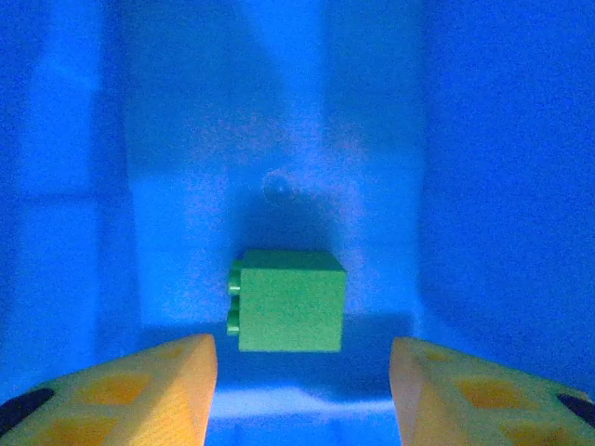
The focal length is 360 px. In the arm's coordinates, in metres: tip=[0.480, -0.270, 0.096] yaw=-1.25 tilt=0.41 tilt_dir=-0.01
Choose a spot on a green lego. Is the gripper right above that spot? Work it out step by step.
Green lego: at (288, 293)
Spot straight below the gripper: (289, 310)
Offset right in the picture ~ 0.000 m
Offset up in the picture ~ 0.005 m
Picture right, in the arm's axes = (cos(yaw), sin(yaw)) = (cos(-1.25), sin(-1.25)) = (0.315, -0.949)
Picture up, in the arm's axes = (-sin(yaw), cos(yaw)) = (0.949, 0.315)
Move = offset right * picture right + offset up * picture up = 0.000 * (0.315, -0.949) + 0.005 * (0.949, 0.315) = (0.005, 0.002) m
Goal = tip + move = (0.480, -0.270) + (0.005, 0.002) = (0.485, -0.268) m
Length of the move = sqrt(0.005**2 + 0.002**2) = 0.005 m
Lined up (within 0.02 m)? 0.005 < 0.02, so yes
